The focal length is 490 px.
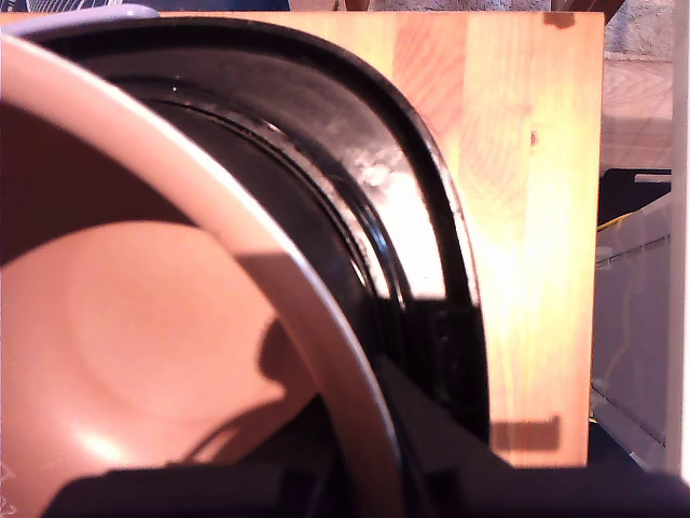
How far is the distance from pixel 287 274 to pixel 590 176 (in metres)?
0.26

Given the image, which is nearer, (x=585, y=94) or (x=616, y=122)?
(x=585, y=94)

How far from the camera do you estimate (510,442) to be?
0.922 feet

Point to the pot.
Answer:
[130, 325]

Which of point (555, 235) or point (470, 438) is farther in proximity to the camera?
point (555, 235)

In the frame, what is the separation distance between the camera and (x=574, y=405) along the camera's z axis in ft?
0.91

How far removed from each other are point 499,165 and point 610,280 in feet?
1.37

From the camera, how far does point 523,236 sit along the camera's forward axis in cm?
28.5

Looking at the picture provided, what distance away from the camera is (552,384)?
28.0cm

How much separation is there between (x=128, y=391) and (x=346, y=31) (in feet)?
0.77

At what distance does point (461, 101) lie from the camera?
289mm

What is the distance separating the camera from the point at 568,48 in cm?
28.7

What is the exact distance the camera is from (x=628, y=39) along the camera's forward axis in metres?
0.80

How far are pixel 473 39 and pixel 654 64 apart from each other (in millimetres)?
680

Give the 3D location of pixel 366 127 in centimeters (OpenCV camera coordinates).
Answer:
(0.5, -3.8, 14.4)

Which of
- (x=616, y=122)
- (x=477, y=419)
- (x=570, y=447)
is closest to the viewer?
(x=477, y=419)

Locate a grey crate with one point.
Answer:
(636, 325)

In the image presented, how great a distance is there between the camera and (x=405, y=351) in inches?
5.44

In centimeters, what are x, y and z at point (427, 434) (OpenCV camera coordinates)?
(1.4, 3.2, 8.8)
